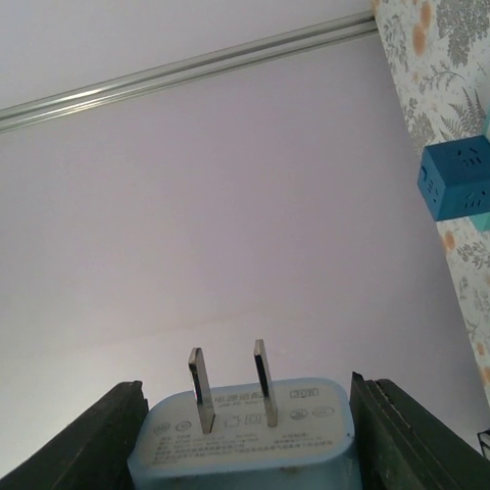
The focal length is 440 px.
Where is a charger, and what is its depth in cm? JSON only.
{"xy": [254, 436], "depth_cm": 8.0}
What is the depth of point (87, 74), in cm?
74.1
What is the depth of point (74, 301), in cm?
76.9
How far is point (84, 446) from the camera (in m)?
0.066
